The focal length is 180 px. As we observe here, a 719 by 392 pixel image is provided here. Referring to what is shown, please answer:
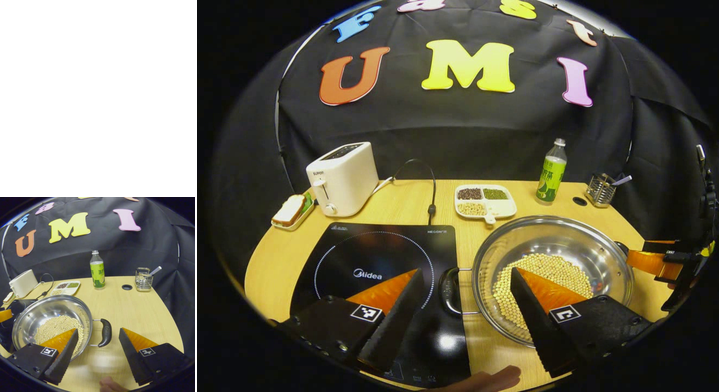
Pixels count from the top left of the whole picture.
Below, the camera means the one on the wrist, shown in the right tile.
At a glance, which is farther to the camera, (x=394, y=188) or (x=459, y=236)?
(x=394, y=188)

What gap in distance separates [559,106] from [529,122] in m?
0.16

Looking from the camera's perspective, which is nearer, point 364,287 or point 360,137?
point 364,287

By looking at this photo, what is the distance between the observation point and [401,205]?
0.44m

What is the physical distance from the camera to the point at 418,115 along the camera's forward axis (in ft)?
1.80

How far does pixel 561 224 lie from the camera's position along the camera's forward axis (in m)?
0.26

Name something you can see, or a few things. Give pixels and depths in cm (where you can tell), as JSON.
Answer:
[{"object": "wire holder", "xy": [600, 189]}, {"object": "steel pot", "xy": [561, 239], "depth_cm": 26.3}, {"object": "white toaster", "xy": [343, 176], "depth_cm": 33.2}, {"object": "small tray", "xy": [289, 212]}, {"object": "black induction cooktop", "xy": [370, 255], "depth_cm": 22.5}, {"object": "green bottle", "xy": [551, 176], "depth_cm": 38.9}]

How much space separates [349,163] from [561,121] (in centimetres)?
74.6

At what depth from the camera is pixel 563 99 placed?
19.65 inches

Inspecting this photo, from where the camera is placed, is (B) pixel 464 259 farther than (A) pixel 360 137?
No

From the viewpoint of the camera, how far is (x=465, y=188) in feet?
1.65

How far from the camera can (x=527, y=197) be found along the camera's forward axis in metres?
0.48

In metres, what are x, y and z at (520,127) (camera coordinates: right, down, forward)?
(0.232, -0.297, 0.578)

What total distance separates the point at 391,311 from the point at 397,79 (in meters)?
0.69

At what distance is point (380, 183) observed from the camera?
1.805ft

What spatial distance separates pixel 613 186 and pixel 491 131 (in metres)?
0.48

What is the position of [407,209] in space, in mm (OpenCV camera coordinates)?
(-127, 37, 422)

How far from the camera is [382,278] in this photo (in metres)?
0.19
